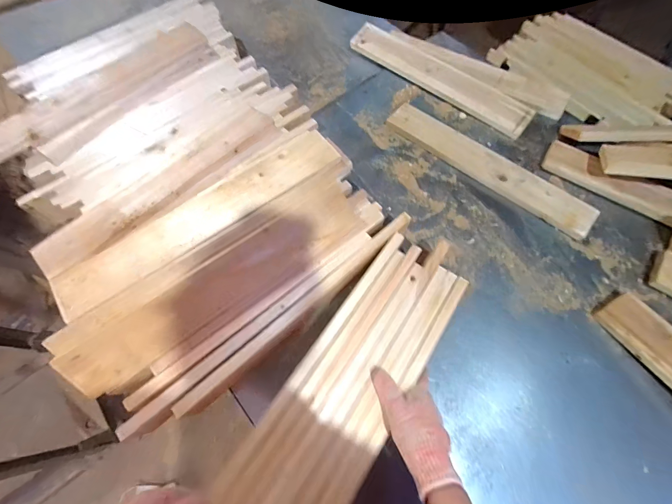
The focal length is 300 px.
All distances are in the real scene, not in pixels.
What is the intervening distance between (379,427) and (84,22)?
1.47 m

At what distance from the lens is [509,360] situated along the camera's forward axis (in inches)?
22.00

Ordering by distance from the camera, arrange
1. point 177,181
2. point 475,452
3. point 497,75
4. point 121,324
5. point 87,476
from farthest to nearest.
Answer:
point 87,476
point 497,75
point 177,181
point 475,452
point 121,324

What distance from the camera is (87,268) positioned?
47.8 centimetres

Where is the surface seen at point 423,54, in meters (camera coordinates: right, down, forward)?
(0.236, -0.534, 0.824)

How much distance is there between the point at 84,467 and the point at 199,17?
139.0cm

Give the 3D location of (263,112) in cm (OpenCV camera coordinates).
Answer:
(-15.9, -30.5, 66.7)

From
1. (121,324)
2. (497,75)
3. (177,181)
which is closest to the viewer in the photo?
(121,324)

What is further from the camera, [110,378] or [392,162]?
[392,162]

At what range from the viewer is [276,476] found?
1.355ft

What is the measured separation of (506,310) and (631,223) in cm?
37.7

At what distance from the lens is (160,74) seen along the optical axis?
0.71m

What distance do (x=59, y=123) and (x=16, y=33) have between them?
0.66m

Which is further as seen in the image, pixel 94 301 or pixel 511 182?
pixel 511 182

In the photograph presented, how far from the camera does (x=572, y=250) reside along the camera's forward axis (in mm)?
646

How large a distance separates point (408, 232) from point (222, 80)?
571 mm

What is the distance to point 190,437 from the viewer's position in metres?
1.12

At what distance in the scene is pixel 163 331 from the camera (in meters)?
0.47

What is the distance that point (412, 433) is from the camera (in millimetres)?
392

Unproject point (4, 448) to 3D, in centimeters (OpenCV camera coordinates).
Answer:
(-134.9, 79.8, 123.9)

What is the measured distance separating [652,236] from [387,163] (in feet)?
1.95

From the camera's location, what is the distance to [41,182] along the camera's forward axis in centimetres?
61.7
